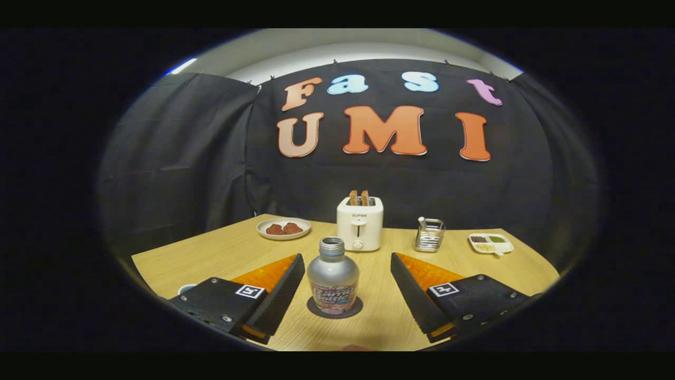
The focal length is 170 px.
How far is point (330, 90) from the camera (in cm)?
76.6
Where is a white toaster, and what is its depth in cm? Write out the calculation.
Position in the image: (359, 218)
Edges: (337, 224), (382, 224)
Size in the image = 382 - 337 = 45 px
True size ≈ 13.1 cm
Depth = focal length · true size / size in the image = 170 · 13.1 / 45 = 49.5 cm
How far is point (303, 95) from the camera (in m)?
0.824
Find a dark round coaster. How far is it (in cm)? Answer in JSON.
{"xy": [357, 306], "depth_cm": 26.7}
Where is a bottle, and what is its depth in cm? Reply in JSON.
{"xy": [331, 269], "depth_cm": 20.2}
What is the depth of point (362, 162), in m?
0.792
